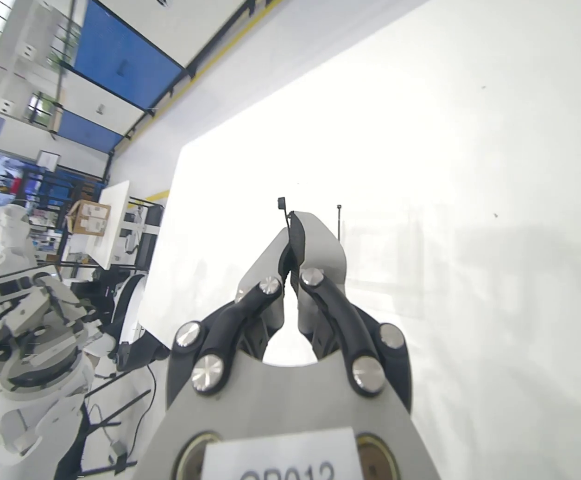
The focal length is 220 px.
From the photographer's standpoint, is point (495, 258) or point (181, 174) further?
point (181, 174)

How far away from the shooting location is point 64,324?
0.26 m

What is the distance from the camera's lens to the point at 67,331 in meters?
0.27

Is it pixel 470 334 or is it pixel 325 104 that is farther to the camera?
pixel 325 104

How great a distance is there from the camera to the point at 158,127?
2886 mm

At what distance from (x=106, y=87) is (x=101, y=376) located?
3740mm

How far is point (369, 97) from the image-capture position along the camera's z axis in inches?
11.25

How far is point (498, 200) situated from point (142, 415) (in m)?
3.05

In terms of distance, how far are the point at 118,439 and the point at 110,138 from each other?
4499 mm

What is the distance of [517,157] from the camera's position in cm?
18.1

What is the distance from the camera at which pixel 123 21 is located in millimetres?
1985

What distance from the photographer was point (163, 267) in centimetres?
61.2

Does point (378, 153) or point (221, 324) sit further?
point (378, 153)

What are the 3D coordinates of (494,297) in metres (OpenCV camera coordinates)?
(0.177, 0.049, 0.178)

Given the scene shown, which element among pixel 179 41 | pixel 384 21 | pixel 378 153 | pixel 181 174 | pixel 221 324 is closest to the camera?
pixel 221 324

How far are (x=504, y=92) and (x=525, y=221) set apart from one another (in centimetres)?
13.3

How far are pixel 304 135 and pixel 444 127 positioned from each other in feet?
0.67

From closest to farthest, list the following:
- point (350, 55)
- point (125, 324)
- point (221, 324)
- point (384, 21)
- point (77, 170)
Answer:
point (221, 324) → point (350, 55) → point (384, 21) → point (125, 324) → point (77, 170)

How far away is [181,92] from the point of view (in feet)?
8.41

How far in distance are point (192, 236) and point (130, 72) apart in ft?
11.21

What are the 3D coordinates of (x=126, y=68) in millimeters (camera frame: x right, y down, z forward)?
(-2017, -2131, 2502)

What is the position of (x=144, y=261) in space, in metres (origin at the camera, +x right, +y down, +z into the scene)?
(-1.592, 0.223, 2.336)

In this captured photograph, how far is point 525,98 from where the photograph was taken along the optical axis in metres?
0.18
